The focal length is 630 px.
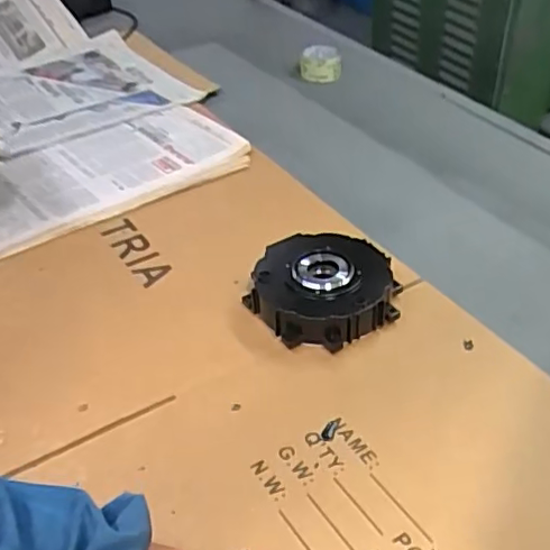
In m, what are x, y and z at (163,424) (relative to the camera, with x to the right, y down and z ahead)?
(-0.118, 0.162, 0.669)

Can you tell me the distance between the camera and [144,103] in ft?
3.976

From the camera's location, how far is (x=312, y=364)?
72.4 centimetres

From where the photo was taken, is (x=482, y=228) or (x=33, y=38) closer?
(x=482, y=228)

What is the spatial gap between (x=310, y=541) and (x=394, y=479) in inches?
4.18

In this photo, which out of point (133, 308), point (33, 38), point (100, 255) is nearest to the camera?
point (133, 308)

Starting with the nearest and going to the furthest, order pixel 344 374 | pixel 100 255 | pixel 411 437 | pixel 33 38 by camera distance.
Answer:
1. pixel 411 437
2. pixel 344 374
3. pixel 100 255
4. pixel 33 38

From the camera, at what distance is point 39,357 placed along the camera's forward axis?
29.84 inches

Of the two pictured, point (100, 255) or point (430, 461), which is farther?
point (100, 255)

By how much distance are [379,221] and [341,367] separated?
370mm

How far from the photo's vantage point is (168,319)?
31.59 inches

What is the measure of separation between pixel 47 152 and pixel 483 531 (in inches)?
35.05

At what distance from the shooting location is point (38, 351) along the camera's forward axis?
76.7 centimetres

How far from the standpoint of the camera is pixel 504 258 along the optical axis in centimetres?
88.5

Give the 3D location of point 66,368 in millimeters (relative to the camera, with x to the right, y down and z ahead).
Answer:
(-238, 112, 743)

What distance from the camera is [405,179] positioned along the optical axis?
1.035m

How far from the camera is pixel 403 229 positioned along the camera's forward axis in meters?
0.999

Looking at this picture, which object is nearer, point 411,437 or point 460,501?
point 460,501

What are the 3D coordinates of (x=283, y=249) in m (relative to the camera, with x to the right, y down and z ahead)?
(0.012, -0.027, 0.808)

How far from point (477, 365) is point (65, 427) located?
1.511ft

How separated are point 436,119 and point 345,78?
8.63 inches

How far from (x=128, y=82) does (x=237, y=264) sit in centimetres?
58.3

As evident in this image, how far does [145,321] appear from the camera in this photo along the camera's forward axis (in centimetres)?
80.0
